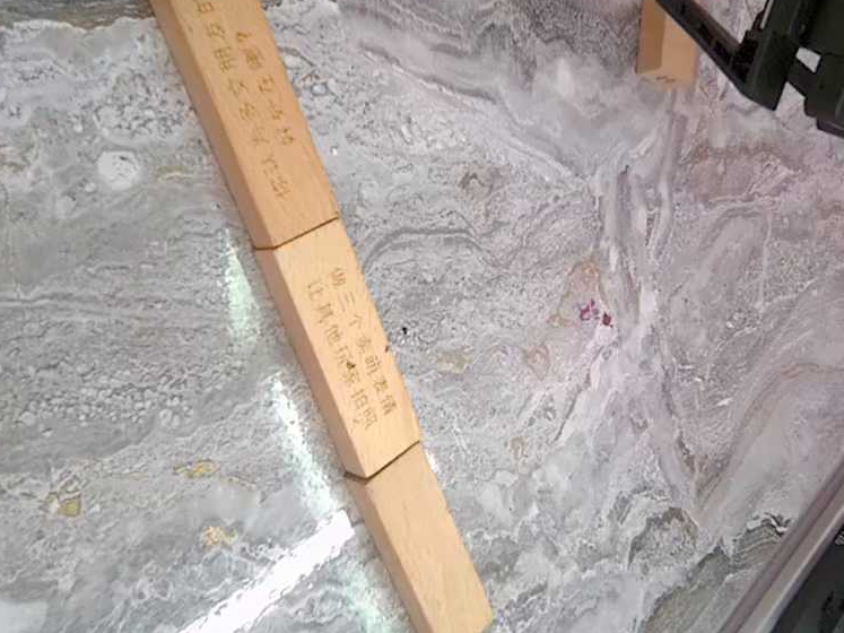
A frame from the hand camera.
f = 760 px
Operator: Measure the slanted wood block at (313, 272) for me, longest side. A rough figure will do.
Robot: approximately 74mm
Operator: For a two-finger grasp, how wide is the slanted wood block at (313, 272)? A rough figure will do.
Robot: approximately 28mm
